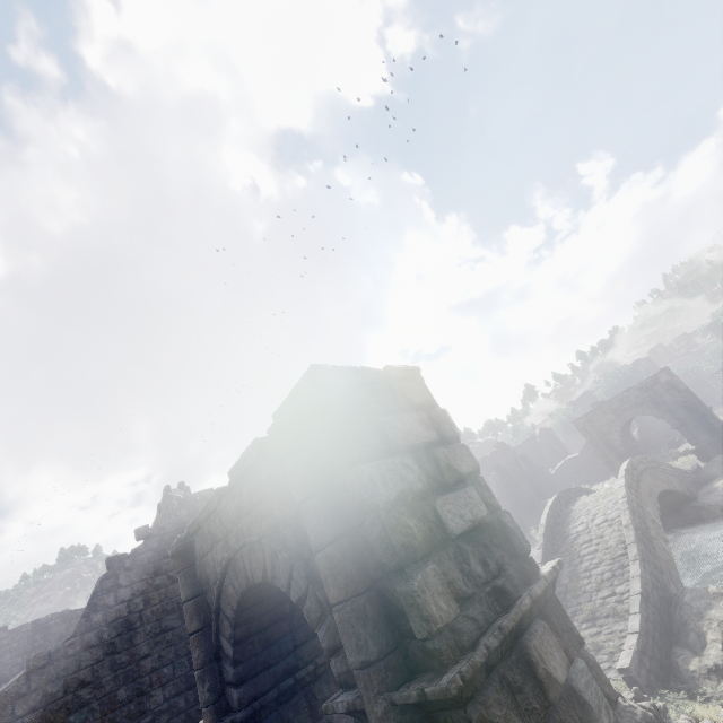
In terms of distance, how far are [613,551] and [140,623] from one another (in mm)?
15827

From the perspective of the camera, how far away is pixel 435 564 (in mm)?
4242

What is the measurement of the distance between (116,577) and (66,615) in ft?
65.3

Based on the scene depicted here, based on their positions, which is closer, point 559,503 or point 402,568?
point 402,568

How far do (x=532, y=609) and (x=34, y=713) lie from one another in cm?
1265

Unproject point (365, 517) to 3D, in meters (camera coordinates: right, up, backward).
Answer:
(0.05, -1.89, -4.36)

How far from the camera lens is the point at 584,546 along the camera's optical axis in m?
14.2

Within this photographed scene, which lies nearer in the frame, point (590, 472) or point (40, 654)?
point (40, 654)

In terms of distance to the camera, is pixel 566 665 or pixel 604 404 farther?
pixel 604 404

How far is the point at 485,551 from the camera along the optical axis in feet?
16.1

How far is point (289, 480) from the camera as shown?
5.13 metres

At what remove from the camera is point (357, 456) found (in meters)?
4.61

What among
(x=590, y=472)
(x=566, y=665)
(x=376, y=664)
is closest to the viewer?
(x=376, y=664)

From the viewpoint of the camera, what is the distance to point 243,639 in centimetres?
708

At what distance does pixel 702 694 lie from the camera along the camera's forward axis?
25.4 ft

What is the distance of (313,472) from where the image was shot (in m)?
4.96

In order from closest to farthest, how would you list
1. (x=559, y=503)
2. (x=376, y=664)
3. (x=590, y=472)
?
(x=376, y=664) < (x=559, y=503) < (x=590, y=472)

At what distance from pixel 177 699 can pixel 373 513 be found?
451 inches

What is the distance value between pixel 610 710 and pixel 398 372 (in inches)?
200

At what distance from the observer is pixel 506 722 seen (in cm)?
359

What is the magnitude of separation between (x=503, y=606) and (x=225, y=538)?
5.31m

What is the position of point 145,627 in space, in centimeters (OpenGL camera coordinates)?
(-659, -810, -1101)

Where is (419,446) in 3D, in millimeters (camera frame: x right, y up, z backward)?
(882, -1293, -5480)
